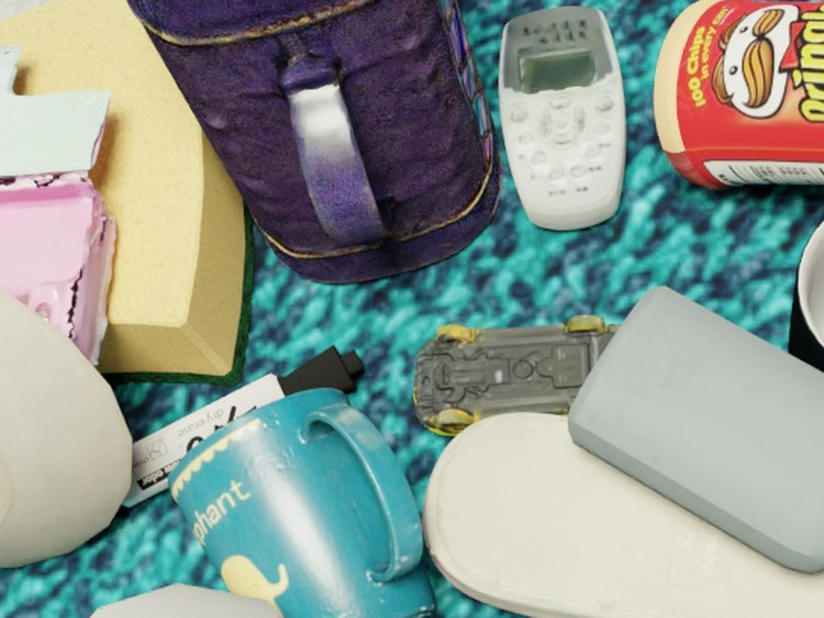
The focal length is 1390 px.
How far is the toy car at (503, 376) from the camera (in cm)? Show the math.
Endpoints: (416, 355), (610, 342)
True size: about 8.7 cm
Size in the image = sqrt((610 - 416)^2 + (355 - 342)^2) = 194 px
Depth = focal length * true size / size in the image = 1390 * 8.7 / 194 = 62.3 cm
